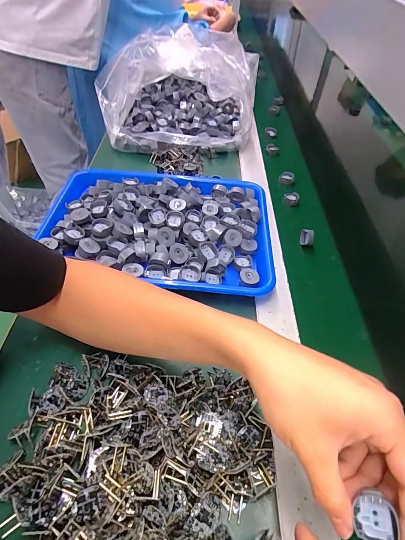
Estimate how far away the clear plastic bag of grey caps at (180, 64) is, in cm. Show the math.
Endpoints: (94, 83), (256, 83)
Physical size: about 34.7 cm
Apparent size = 256 - 94 = 162 px
Focal length: about 320 px
Distance from the camera = focal length * physical size / apparent size = 320 * 34.7 / 162 = 68.5 cm
